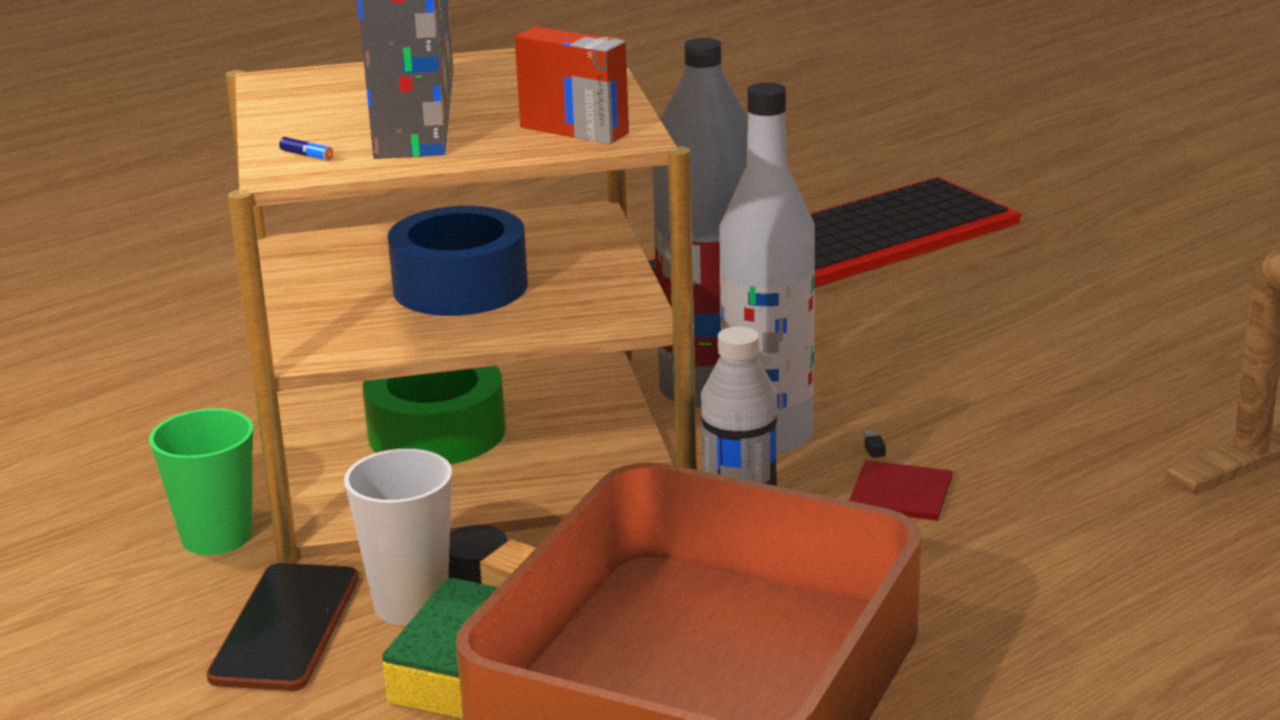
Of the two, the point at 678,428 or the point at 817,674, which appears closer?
the point at 817,674

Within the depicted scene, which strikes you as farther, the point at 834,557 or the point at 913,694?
the point at 834,557

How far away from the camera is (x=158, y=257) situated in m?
2.03

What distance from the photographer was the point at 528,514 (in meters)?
1.53

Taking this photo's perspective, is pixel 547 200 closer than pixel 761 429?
No

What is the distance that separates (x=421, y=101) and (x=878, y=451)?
481mm

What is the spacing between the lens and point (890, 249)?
1952mm

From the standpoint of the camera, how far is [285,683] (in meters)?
1.34

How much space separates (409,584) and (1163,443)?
63.8 centimetres

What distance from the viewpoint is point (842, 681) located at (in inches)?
48.19

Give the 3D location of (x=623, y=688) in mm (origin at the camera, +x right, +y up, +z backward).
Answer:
(-11, -222, -1332)

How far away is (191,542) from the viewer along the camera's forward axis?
1.50m

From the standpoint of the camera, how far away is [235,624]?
1407mm

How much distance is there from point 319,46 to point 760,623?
58.84 inches

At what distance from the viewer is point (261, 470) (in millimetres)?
1623

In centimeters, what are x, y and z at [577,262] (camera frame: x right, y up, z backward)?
(-5.1, 7.9, -159.8)

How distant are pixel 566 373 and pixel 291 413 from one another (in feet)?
0.79
